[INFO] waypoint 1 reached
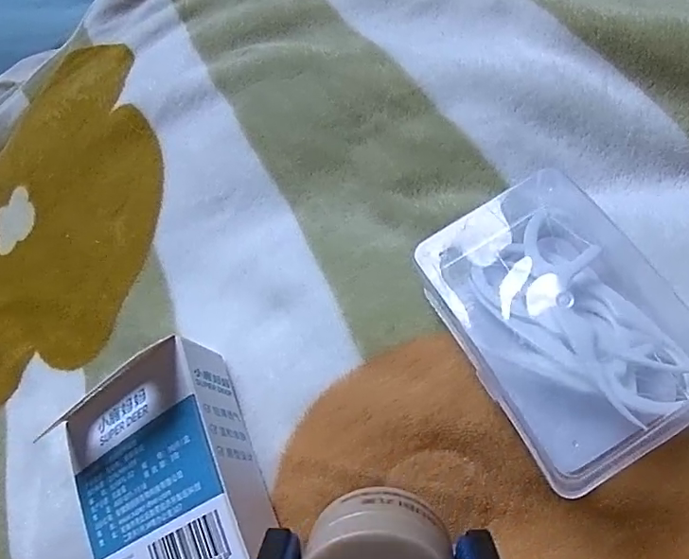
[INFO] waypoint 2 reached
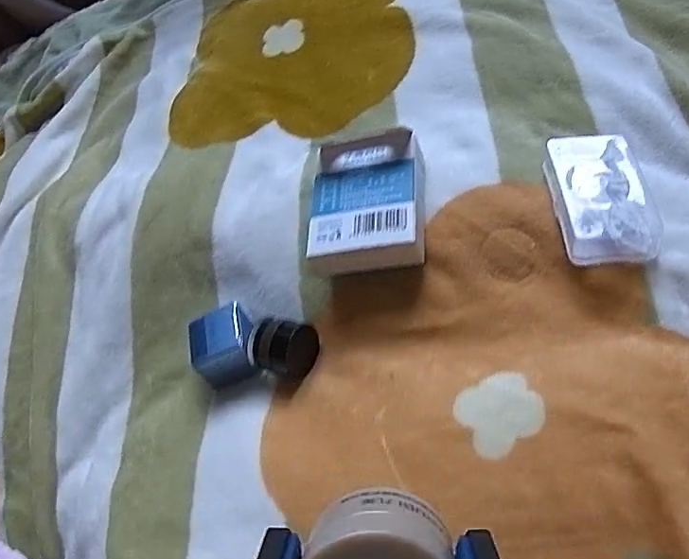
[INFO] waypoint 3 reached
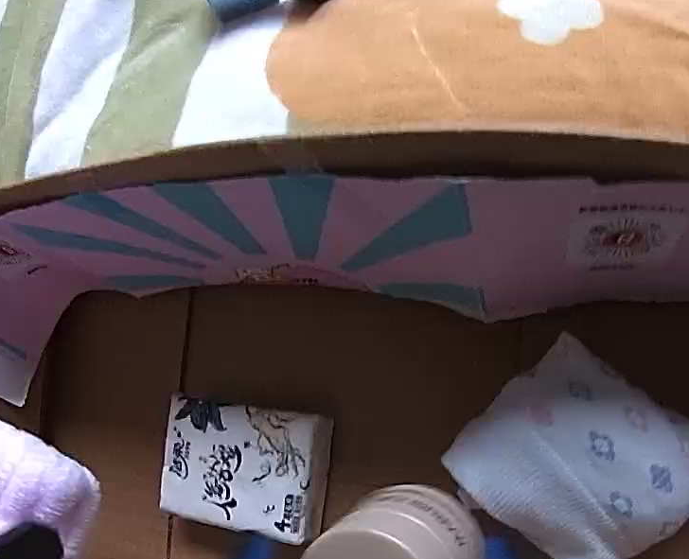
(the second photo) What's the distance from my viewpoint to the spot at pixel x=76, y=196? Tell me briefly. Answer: Roughly 49.4 cm.
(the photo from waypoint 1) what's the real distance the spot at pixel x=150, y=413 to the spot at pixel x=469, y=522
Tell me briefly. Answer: About 10.8 cm apart.
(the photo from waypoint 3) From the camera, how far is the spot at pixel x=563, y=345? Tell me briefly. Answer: I'd say 16.8 cm.
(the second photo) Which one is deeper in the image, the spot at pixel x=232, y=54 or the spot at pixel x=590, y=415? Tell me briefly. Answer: The more distant is the spot at pixel x=232, y=54.
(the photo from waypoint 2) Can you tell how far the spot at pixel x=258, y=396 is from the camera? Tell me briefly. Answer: Around 35.7 cm.
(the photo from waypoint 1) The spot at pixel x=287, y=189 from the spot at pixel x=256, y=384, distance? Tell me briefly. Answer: I get 8.4 cm.
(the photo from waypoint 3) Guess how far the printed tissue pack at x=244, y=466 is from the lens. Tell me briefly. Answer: Approximately 19.6 cm.
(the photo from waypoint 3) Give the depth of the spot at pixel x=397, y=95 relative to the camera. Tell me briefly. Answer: It's 23.7 cm away.
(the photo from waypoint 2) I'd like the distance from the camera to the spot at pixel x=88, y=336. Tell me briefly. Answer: That's 42.1 cm.
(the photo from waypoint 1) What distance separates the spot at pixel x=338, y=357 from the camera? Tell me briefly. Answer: Estimated at 18.4 cm.
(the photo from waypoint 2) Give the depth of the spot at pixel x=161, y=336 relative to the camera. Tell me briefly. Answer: Depth: 40.8 cm.
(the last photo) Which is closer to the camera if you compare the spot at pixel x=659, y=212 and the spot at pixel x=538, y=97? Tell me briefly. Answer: The spot at pixel x=659, y=212 is nearer.
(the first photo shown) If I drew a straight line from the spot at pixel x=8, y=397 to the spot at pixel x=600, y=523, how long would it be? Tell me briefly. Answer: Around 30.4 cm, point to point.
